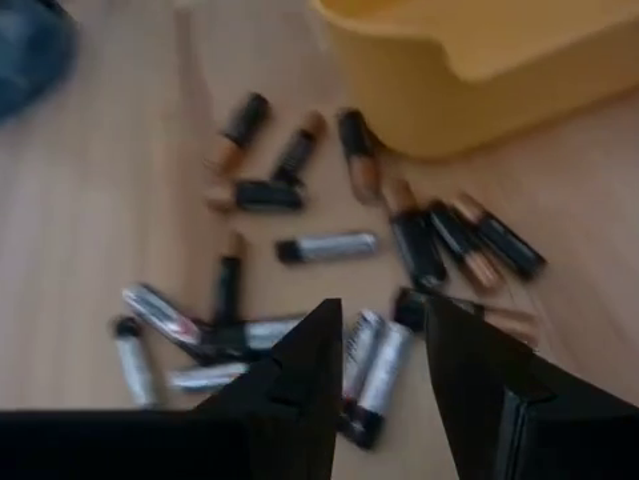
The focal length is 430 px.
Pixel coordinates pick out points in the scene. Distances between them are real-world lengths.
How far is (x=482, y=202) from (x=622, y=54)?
0.074 metres

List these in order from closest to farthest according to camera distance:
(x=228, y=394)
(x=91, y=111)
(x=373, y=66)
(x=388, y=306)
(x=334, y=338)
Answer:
(x=228, y=394)
(x=334, y=338)
(x=373, y=66)
(x=388, y=306)
(x=91, y=111)

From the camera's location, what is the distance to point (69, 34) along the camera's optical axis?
1.126ft

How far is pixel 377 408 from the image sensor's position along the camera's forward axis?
143mm

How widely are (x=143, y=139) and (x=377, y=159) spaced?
0.149 meters

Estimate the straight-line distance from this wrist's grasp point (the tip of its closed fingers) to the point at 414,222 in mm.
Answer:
70

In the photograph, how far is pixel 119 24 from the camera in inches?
13.69

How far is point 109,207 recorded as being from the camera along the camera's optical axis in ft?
0.787

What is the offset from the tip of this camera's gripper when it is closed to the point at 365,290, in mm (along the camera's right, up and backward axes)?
(4, 0, -65)

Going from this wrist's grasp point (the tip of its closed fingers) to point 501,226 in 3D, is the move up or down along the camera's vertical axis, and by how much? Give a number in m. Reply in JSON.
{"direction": "up", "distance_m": 0.025}

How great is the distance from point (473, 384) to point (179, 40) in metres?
0.316

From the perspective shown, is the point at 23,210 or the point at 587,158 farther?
the point at 23,210

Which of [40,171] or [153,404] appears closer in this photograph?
[153,404]

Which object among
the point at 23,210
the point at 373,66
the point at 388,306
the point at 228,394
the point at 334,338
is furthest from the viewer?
the point at 23,210

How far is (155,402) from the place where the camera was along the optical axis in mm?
170

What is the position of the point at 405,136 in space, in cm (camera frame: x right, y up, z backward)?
(3.6, 4.3, -18.1)

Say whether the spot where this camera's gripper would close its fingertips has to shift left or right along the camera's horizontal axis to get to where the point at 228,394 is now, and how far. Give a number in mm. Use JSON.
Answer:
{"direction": "left", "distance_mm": 28}

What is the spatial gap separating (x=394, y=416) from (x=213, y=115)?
0.638ft

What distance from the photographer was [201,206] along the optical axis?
222 millimetres

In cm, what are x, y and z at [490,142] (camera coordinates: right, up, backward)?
(7.8, 4.5, -19.3)

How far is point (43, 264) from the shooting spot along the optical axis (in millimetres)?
231

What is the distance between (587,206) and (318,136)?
0.126 m

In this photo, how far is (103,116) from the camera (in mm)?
288

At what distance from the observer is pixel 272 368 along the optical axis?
6.9cm

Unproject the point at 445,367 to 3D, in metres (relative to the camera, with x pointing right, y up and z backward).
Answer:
(0.026, -0.026, -0.087)

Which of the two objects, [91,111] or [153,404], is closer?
[153,404]
